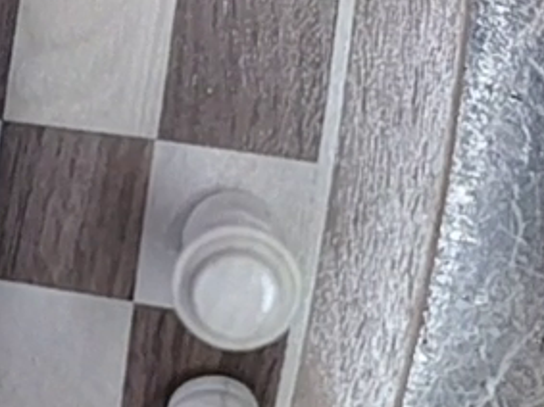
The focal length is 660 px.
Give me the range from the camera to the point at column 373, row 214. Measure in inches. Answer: 4.8
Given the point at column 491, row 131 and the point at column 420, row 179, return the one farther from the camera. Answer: point at column 491, row 131
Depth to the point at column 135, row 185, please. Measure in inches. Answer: 4.7
